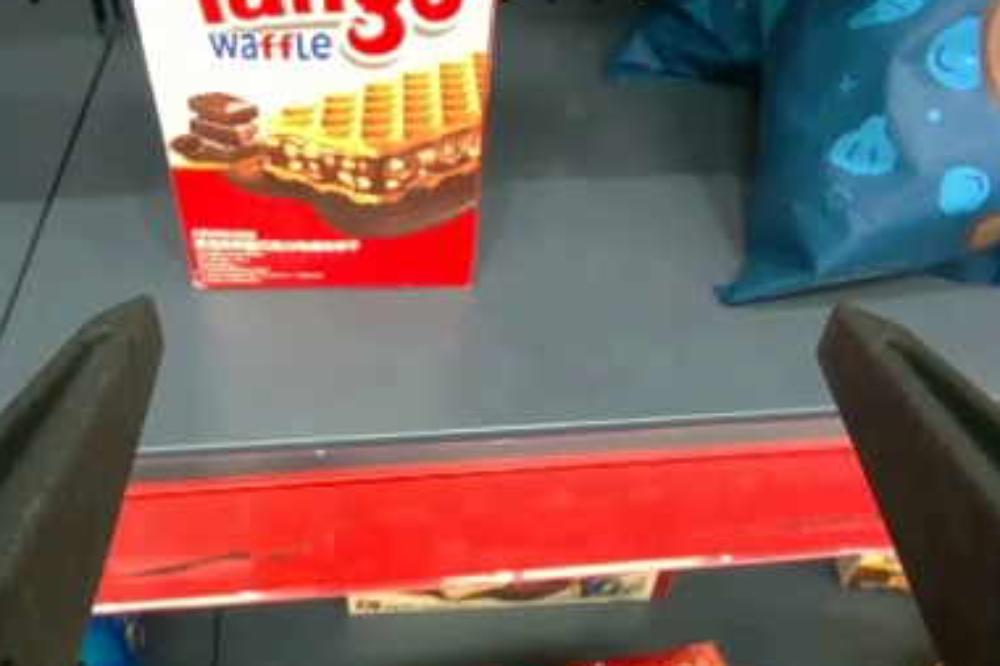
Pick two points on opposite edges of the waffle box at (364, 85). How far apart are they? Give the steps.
Physical size ≈ 9.7 cm
Edge pixels: (151, 85), (488, 85)
Size in the image = 488 - 151 = 337 px
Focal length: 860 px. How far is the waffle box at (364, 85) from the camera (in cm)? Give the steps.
Distance = focal length * physical size / size in the image = 860 * 9.7 / 337 = 24.8 cm
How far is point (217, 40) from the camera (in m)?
0.238
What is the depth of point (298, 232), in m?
0.285
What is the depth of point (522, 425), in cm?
25.9
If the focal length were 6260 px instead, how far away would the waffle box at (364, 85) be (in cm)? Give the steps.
Distance = focal length * physical size / size in the image = 6260 * 9.7 / 337 = 180.2 cm
